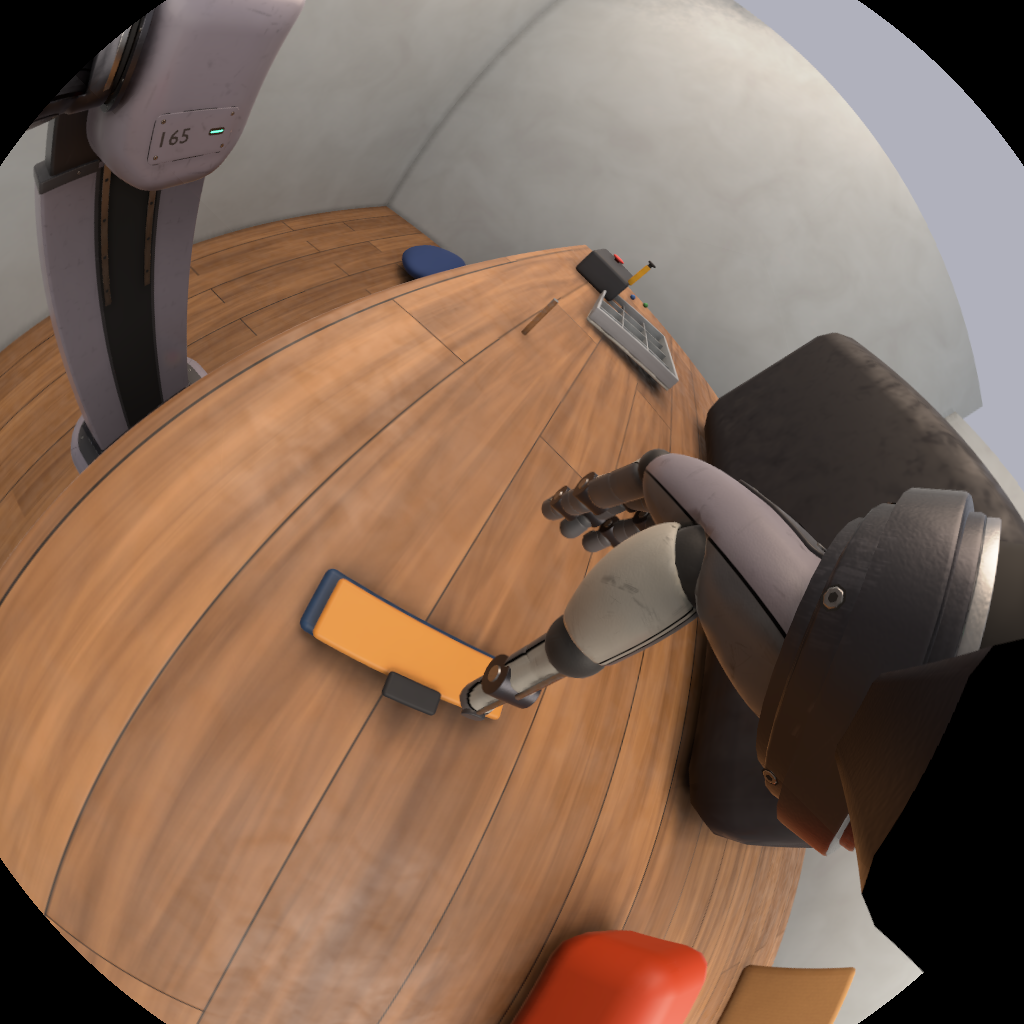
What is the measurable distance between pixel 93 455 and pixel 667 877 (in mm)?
1227

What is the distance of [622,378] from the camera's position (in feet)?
2.42

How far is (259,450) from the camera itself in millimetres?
238

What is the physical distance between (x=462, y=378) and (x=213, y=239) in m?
1.78

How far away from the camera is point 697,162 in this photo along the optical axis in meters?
1.16

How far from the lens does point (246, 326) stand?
0.99m

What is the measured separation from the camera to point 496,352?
0.48m

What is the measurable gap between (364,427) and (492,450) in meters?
0.14

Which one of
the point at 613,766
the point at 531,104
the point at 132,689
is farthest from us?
the point at 531,104

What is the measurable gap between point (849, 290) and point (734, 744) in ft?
7.92

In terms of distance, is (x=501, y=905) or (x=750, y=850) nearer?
(x=501, y=905)

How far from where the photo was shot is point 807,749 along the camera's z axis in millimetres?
29

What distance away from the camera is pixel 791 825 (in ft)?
0.10

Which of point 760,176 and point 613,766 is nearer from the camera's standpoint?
point 613,766

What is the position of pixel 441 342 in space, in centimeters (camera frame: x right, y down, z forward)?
(-8.6, -20.8, 41.9)

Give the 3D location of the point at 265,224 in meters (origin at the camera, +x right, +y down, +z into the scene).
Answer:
(-1.246, -1.453, 1.184)

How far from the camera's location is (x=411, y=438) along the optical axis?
1.102 ft

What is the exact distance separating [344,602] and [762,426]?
829mm

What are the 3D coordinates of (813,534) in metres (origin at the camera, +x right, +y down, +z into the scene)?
(0.432, 0.032, 0.412)

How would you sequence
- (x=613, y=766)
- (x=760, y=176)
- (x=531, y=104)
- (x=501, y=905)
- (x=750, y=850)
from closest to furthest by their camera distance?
(x=501, y=905) < (x=613, y=766) < (x=750, y=850) < (x=760, y=176) < (x=531, y=104)

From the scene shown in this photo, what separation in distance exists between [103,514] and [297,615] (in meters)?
0.17

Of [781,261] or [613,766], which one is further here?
[781,261]

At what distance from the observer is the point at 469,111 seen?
128.1cm
